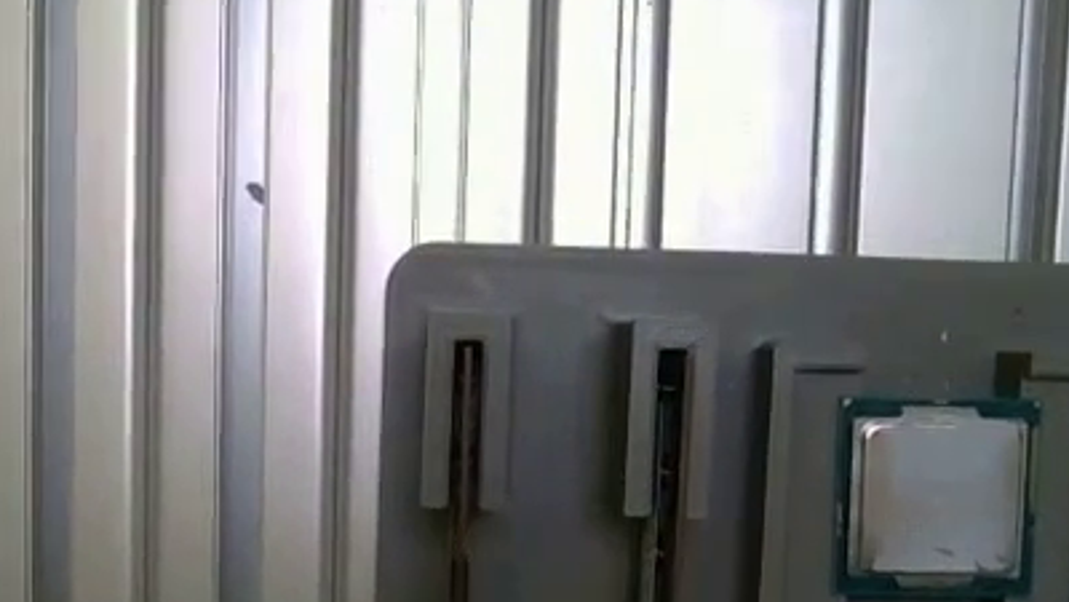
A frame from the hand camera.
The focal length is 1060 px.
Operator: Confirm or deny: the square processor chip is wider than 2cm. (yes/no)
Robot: Yes
